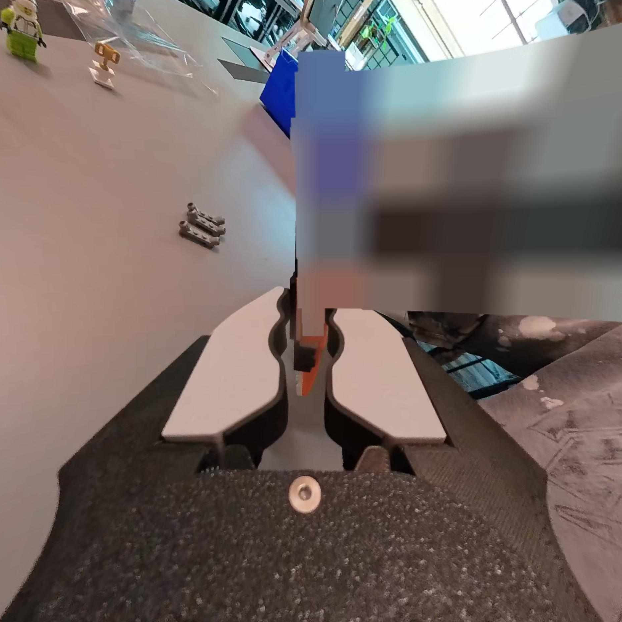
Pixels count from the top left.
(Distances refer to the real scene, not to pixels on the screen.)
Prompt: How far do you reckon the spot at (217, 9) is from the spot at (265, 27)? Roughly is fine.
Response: The spot at (217, 9) and the spot at (265, 27) are 1.09 meters apart.

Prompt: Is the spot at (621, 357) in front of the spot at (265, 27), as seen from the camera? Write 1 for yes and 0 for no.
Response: 1

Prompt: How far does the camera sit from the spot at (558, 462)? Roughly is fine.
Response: In this image, the depth of the spot at (558, 462) is roughly 0.22 meters.

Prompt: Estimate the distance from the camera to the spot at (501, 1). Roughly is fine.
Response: Seen from the camera, the spot at (501, 1) lies at a depth of 4.00 meters.

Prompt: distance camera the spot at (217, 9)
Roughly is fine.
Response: Along the camera's viewing axis, the spot at (217, 9) is 2.91 meters out.

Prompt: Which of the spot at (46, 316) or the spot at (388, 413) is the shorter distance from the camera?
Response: Measured from the camera, the closer of the spot at (46, 316) and the spot at (388, 413) is the spot at (388, 413).

